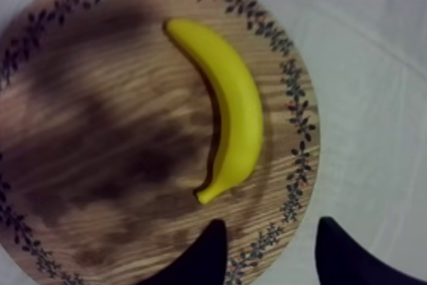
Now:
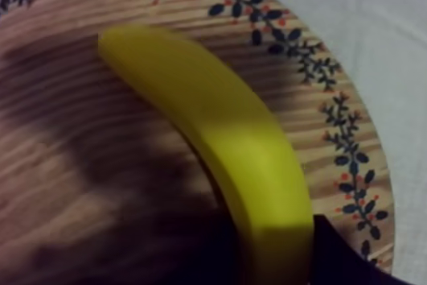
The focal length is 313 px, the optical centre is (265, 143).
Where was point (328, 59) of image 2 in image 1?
[287, 38]
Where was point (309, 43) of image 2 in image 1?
[277, 30]
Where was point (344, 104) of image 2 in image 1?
[293, 63]
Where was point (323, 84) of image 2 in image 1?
[282, 52]
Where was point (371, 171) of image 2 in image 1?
[306, 101]
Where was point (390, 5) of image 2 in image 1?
[330, 6]
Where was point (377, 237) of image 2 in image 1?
[309, 140]
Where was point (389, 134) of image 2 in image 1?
[320, 83]
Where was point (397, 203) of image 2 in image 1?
[323, 124]
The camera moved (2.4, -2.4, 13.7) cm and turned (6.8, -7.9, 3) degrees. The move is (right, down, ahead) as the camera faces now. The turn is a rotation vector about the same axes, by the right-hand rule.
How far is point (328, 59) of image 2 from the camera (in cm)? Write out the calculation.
In image 1: (287, 38)
Lens distortion: too large to triangulate
Depth ≈ 15.7 cm
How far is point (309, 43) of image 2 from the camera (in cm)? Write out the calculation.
In image 1: (277, 30)
Lens distortion: too large to triangulate
Depth ≈ 15.4 cm
